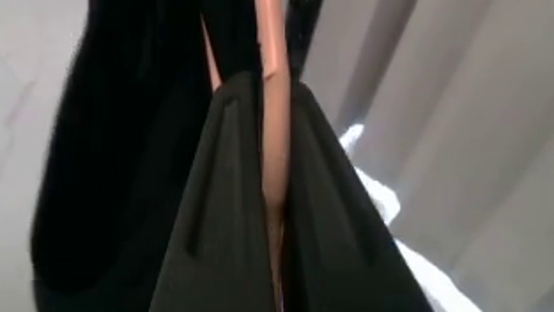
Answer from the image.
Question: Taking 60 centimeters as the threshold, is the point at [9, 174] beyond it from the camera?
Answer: Yes.

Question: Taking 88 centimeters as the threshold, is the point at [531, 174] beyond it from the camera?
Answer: Yes.

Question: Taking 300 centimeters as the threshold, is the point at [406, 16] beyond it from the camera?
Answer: No.

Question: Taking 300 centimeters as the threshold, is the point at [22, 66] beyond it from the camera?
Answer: No.

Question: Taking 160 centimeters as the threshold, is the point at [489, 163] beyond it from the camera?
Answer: No.

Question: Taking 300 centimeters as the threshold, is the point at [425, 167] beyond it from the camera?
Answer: No.

